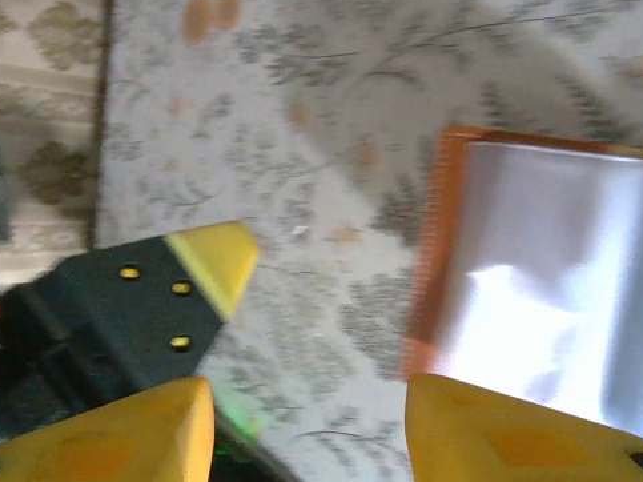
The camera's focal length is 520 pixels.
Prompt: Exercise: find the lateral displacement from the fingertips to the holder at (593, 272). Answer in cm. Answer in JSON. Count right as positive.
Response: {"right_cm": 10.5}

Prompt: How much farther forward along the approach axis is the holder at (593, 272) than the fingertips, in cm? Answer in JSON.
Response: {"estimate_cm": 9.0}

